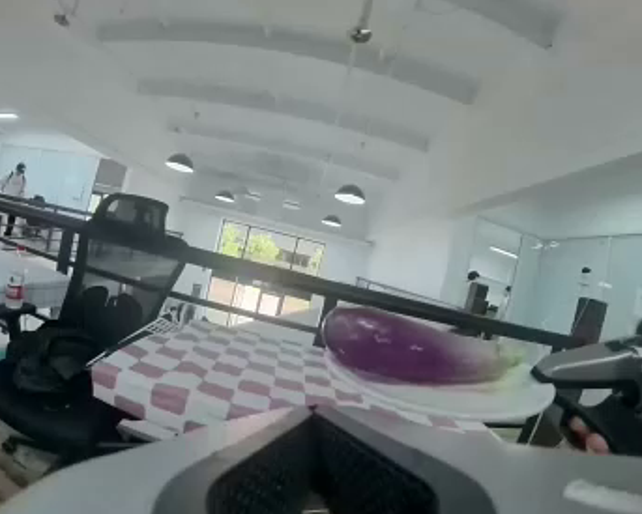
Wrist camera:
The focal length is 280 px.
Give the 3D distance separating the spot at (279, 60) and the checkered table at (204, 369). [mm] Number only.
4191

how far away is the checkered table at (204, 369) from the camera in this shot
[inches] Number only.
27.7

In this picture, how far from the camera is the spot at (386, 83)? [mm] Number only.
3614

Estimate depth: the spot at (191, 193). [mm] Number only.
6511

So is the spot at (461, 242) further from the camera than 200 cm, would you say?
Yes.

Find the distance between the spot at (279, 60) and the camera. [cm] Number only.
353.5

